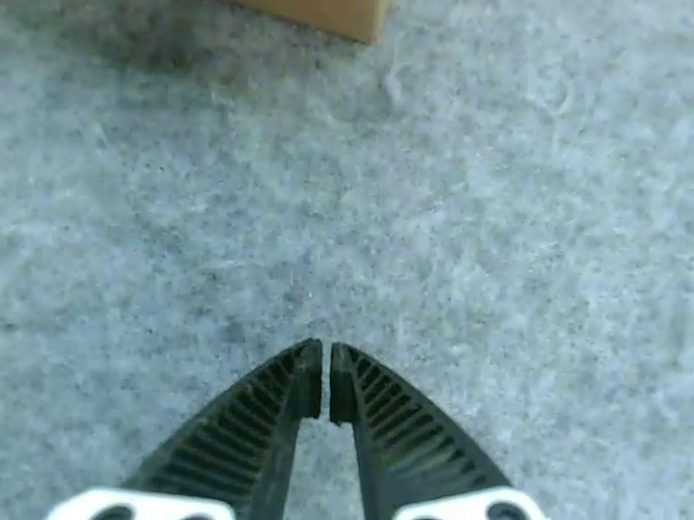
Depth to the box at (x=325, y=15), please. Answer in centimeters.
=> 14.8
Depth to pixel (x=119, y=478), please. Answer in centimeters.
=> 13.4
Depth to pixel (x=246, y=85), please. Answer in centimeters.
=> 15.2
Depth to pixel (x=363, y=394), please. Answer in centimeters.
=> 10.7
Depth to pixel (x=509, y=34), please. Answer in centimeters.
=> 15.6
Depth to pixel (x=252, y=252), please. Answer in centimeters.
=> 14.4
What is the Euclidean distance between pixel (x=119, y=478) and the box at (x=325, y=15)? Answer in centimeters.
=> 14.5
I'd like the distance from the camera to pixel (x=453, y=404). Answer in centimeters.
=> 13.8
